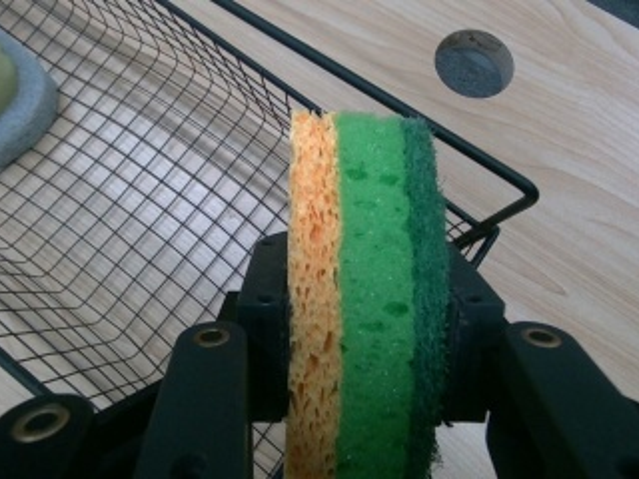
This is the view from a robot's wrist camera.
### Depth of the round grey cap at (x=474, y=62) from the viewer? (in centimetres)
27.4

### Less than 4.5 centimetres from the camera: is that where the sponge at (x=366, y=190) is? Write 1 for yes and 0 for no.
0

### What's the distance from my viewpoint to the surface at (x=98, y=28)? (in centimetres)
26.9

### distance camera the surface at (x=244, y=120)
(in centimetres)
25.6

